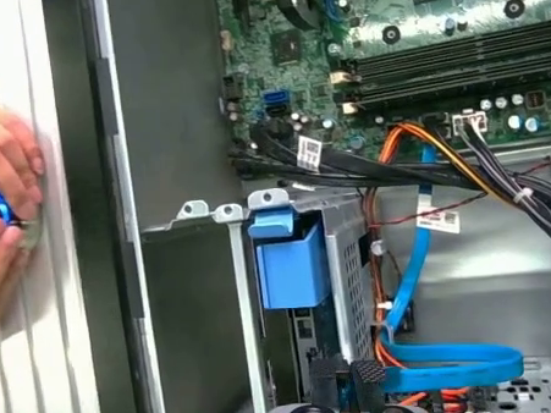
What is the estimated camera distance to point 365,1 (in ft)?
1.017

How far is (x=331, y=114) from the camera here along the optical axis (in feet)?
1.057

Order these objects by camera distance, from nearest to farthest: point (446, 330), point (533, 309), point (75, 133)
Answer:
point (75, 133) → point (533, 309) → point (446, 330)

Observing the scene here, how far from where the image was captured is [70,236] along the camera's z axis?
431mm

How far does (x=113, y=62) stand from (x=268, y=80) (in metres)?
0.150

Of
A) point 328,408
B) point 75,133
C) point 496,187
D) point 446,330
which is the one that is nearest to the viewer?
point 328,408

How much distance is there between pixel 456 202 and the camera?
261 millimetres

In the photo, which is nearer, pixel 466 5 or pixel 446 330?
pixel 466 5

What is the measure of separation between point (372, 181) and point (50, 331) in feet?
1.103

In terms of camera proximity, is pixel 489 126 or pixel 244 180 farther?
pixel 244 180

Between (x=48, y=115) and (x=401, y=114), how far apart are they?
305 millimetres

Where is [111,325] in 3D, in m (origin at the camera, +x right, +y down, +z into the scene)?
(-0.066, 0.048, 0.203)

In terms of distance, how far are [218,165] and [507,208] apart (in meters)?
0.190

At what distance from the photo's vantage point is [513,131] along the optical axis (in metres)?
0.282

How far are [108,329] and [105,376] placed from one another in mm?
20

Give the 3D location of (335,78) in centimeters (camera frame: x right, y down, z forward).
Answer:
(3.8, -8.0, 30.1)

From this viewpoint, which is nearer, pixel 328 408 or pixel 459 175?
pixel 328 408

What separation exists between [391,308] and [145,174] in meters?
0.145

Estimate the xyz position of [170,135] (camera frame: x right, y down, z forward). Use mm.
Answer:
(-54, -37, 253)

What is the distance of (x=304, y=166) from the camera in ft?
0.872

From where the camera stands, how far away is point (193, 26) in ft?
1.014

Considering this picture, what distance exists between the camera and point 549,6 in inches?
10.67

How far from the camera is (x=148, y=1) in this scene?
9.82 inches
